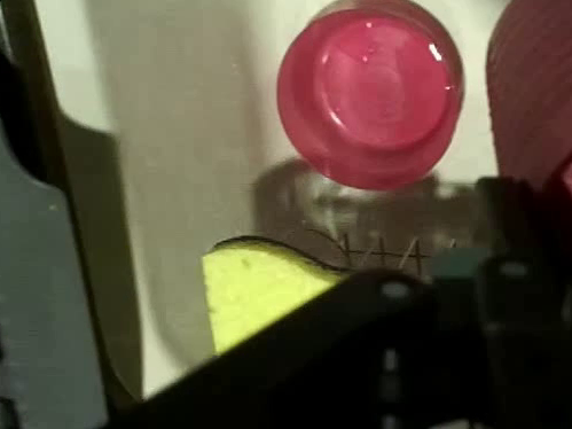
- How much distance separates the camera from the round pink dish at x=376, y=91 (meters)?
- 0.567 meters
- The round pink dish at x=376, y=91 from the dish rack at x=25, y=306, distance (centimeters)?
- 26.5 centimeters
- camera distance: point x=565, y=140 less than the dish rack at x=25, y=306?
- Yep
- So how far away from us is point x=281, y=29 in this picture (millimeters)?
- 563 millimeters
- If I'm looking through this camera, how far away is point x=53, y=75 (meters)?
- 0.431 meters
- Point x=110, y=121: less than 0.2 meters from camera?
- Nope
